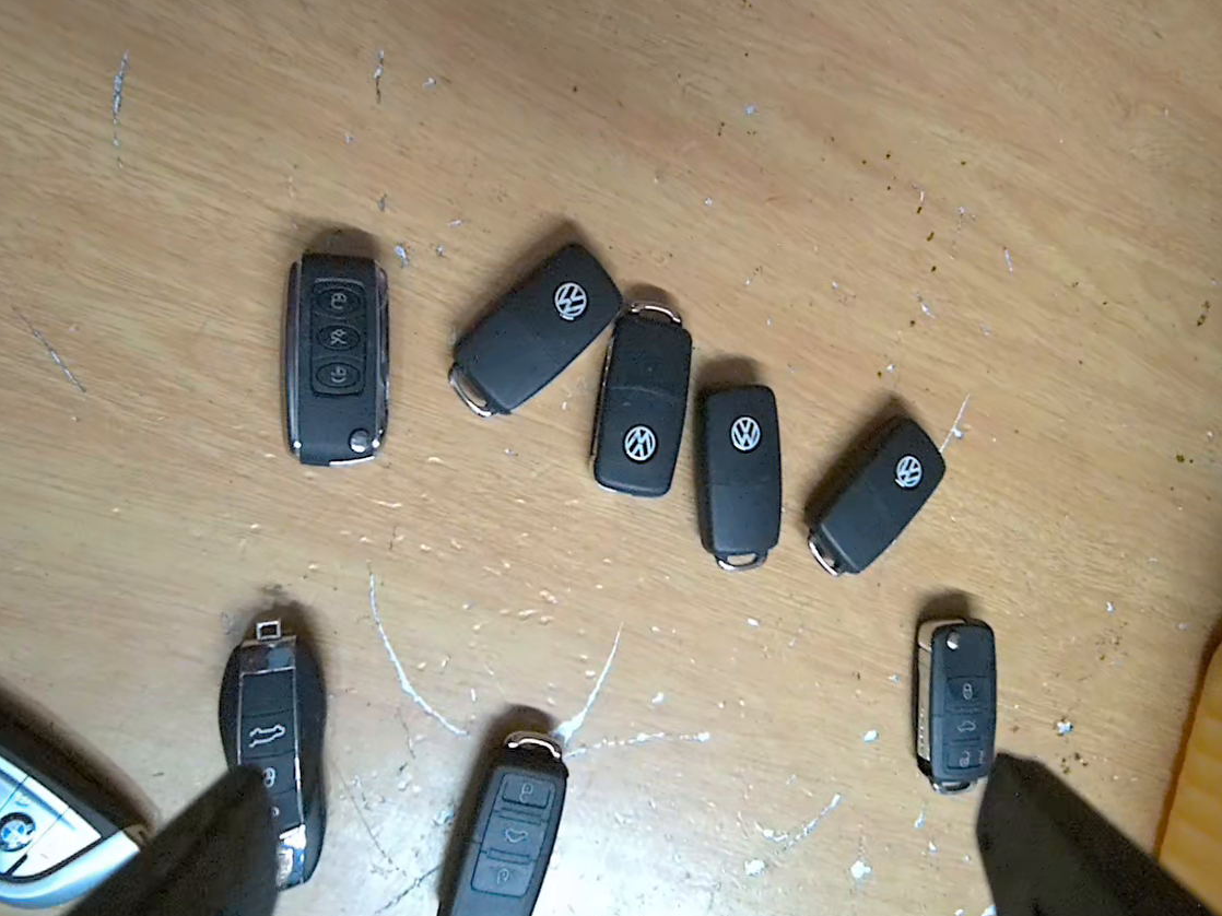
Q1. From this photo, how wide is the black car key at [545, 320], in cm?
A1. About 3.3 centimeters

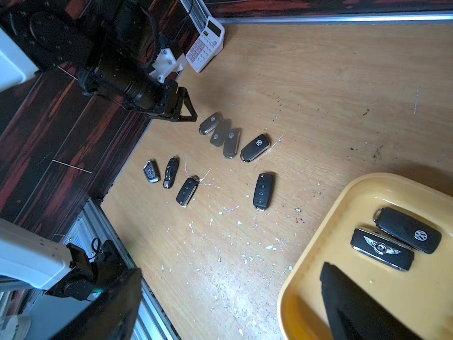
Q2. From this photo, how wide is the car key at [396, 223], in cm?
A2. About 3.3 centimeters

